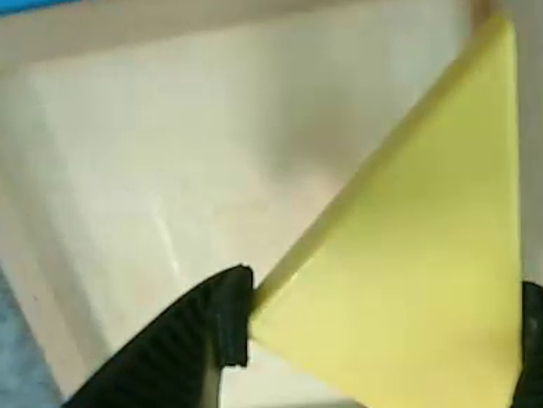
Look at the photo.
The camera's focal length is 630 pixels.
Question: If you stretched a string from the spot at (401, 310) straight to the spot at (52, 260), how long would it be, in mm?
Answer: About 86 millimetres, straight-line.

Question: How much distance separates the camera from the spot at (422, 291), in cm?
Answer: 11 centimetres, roughly.

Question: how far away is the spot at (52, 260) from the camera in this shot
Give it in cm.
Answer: I'd estimate 15 centimetres.

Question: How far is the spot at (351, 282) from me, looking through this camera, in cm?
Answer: 11 centimetres or so.

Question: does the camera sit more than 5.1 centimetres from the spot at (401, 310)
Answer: yep

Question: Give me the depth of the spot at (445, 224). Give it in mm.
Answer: 101 millimetres, roughly.

